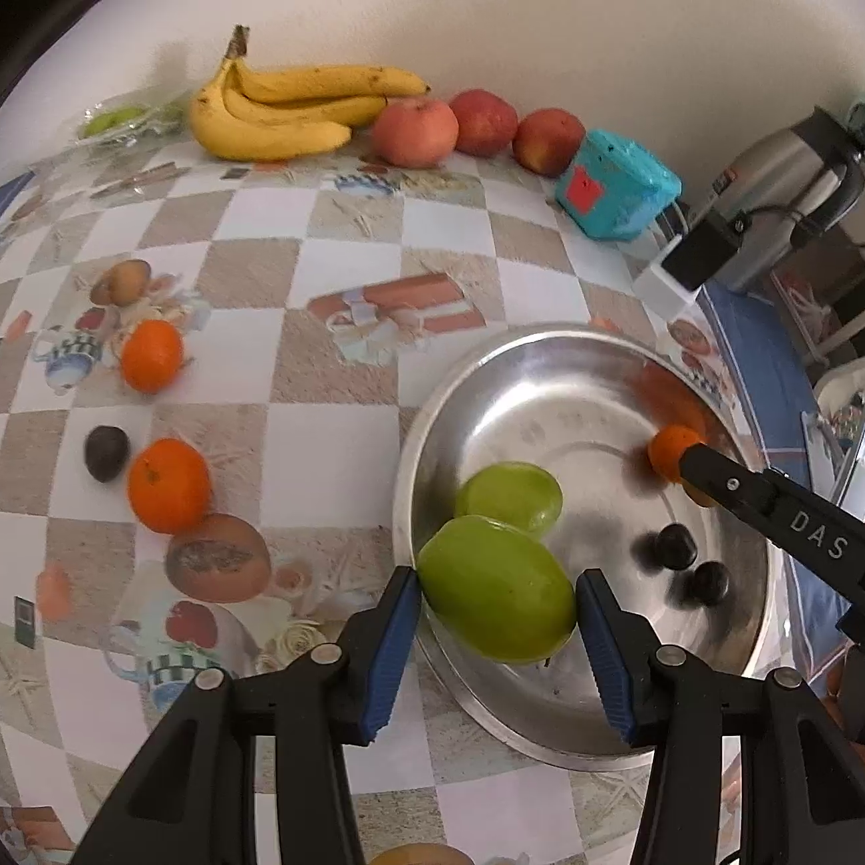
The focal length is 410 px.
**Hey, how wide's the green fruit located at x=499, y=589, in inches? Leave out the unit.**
1.9

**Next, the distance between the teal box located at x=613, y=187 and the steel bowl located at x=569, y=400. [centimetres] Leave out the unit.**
19.8

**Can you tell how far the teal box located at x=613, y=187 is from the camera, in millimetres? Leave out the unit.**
266

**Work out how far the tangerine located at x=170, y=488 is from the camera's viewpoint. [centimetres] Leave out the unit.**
12.1

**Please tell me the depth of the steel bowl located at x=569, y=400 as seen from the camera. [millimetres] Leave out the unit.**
236

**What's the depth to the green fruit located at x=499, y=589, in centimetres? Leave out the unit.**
10.4

